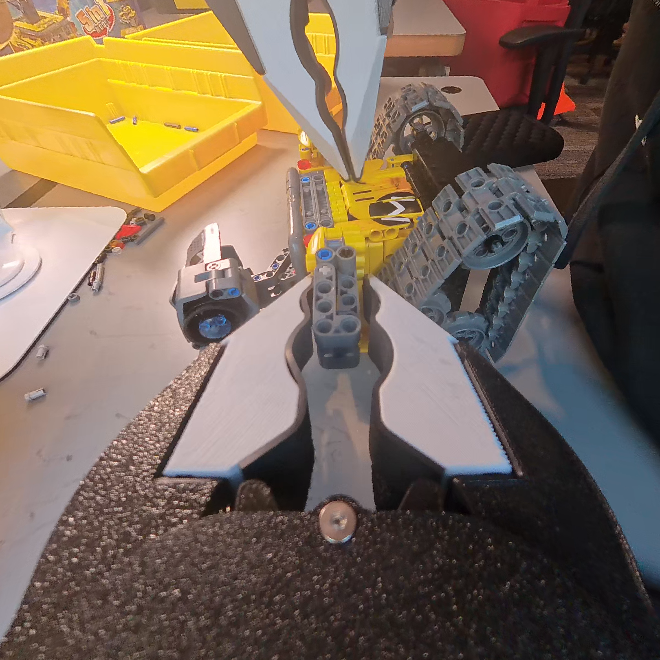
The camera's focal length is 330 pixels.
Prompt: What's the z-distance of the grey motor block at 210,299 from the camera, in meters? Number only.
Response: 0.169

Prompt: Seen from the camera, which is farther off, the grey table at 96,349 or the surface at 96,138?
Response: surface at 96,138

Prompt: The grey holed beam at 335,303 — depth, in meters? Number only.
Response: 0.110

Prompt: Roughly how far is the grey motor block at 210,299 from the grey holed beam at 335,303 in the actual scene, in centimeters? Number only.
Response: 8.5

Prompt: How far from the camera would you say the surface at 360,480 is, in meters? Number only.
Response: 0.185

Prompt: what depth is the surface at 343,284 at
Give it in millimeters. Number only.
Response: 123

